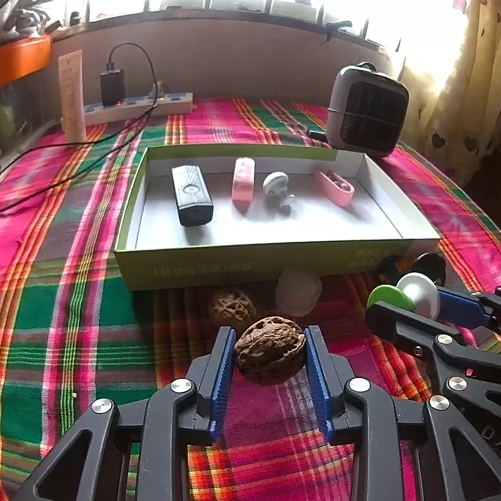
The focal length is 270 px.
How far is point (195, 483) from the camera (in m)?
0.09
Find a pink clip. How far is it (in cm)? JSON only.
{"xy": [338, 190], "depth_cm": 24.6}
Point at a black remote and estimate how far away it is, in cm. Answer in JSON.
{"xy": [195, 206], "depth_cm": 18.6}
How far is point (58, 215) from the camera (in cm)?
19.3
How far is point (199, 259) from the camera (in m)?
0.15
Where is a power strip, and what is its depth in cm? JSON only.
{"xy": [173, 103], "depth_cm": 37.7}
